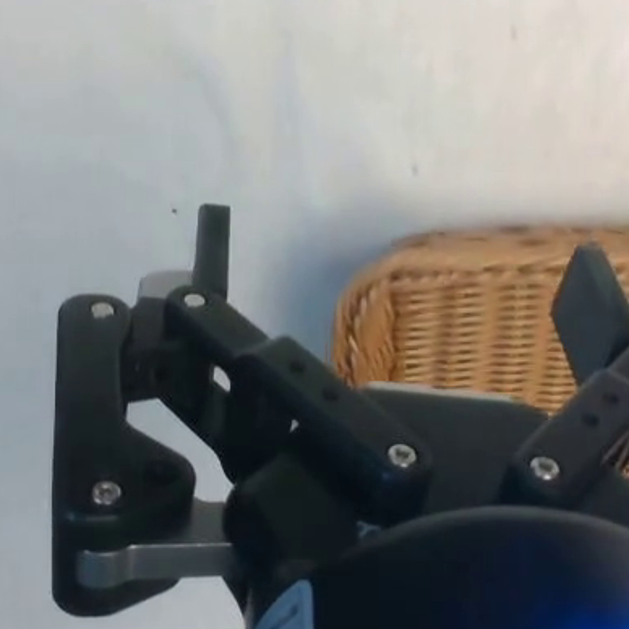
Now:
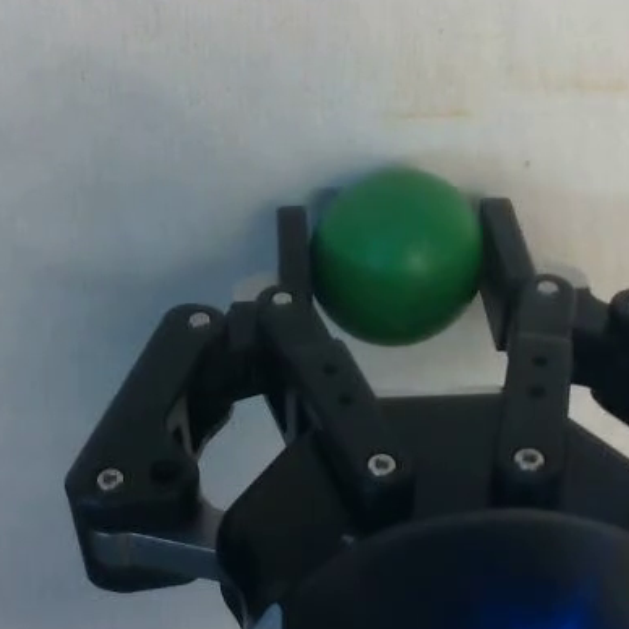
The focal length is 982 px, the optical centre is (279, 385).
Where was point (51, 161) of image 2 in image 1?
out of view
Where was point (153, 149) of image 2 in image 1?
out of view
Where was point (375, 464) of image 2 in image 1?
moved
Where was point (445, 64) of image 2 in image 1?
out of view
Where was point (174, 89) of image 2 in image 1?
out of view
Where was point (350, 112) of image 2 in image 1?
out of view
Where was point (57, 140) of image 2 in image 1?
out of view
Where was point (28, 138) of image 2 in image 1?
out of view
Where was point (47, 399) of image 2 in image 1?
out of view
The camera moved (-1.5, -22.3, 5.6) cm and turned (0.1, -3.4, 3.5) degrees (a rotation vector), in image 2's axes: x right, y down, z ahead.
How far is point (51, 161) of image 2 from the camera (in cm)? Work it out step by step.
Same point in image 1: out of view, so can't triangulate
Depth by eye: about 25.9 cm
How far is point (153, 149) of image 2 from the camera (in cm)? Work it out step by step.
Same point in image 1: out of view, so can't triangulate
Depth by eye: about 25.6 cm
